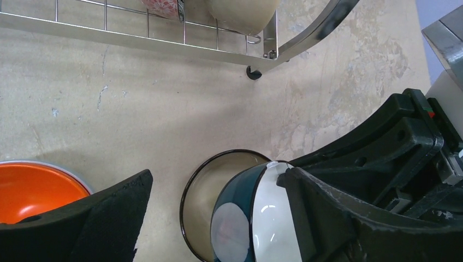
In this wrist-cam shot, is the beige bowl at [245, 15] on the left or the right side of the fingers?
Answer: right
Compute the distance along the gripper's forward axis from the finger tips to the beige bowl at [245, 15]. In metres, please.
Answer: 0.152 m
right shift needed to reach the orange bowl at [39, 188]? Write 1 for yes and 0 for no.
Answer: 0
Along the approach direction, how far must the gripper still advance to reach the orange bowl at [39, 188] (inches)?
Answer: 0.6 in
